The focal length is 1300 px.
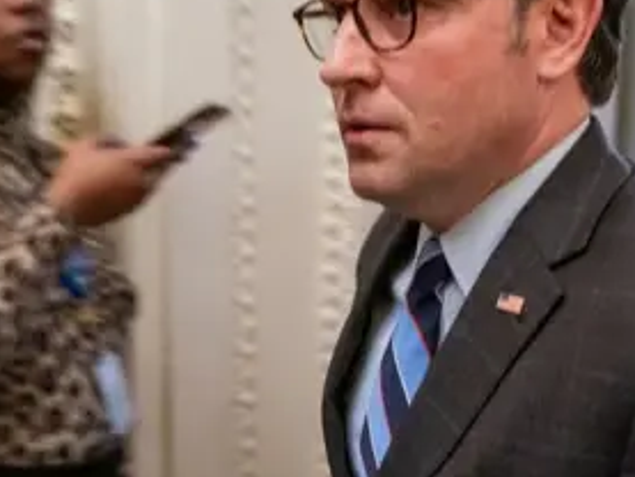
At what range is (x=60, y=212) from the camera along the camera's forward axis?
121 centimetres

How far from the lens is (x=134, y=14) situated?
1.58 m

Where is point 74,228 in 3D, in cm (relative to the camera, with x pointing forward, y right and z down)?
(122, -23, -1)

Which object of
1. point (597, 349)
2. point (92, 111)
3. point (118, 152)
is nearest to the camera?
point (597, 349)

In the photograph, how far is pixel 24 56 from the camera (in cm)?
131

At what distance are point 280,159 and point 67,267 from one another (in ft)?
1.33

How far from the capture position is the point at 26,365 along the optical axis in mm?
1247

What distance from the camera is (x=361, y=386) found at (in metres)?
1.02

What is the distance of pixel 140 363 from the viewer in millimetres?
1670

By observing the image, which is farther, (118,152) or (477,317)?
(118,152)

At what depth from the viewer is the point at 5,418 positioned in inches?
49.1

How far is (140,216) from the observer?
1.62 meters

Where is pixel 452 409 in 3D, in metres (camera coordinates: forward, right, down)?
(0.82, 0.08, 0.11)

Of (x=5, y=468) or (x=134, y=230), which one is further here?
(x=134, y=230)

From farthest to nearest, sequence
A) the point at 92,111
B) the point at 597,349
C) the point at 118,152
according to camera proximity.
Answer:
the point at 92,111
the point at 118,152
the point at 597,349

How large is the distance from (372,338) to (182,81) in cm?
65

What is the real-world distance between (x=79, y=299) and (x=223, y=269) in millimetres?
339

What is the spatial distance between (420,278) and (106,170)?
1.35 feet

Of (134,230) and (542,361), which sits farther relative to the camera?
(134,230)

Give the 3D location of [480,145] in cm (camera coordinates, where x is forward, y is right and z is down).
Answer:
(84, 11, -6)

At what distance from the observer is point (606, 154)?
0.87 m

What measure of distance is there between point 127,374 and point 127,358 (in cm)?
3

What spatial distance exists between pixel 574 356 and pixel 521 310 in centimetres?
5
